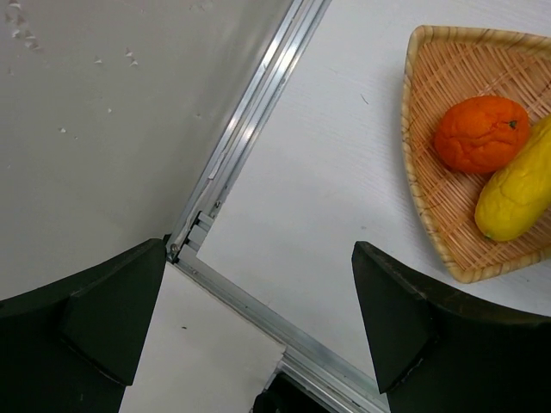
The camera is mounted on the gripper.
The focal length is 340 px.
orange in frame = Yes.
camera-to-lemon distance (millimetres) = 269
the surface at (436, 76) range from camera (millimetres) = 305
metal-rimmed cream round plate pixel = No metal-rimmed cream round plate in view.
